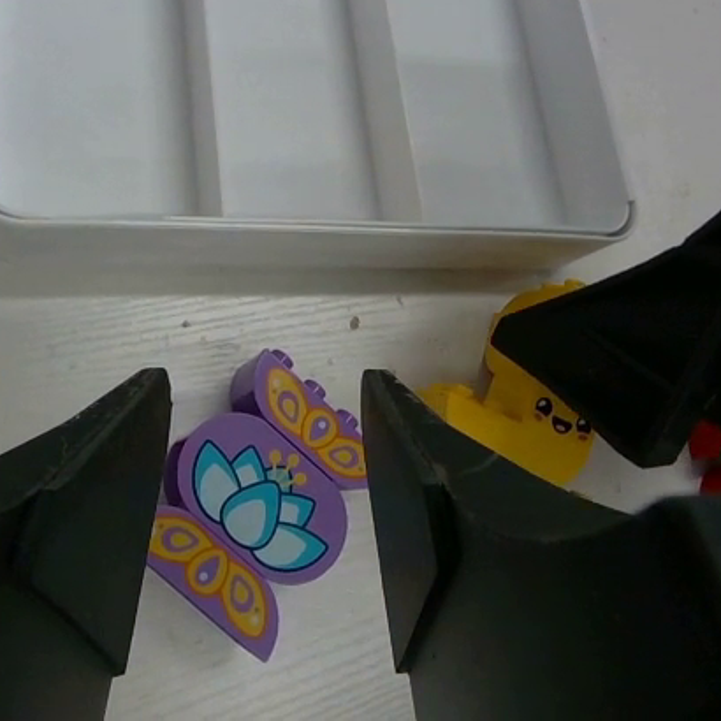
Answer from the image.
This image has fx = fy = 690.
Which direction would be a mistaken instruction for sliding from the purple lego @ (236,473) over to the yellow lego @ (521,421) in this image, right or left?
Left.
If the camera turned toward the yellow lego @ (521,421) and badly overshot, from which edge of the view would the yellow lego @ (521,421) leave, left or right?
Left.
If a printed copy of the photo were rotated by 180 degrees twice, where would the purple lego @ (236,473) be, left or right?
Left.
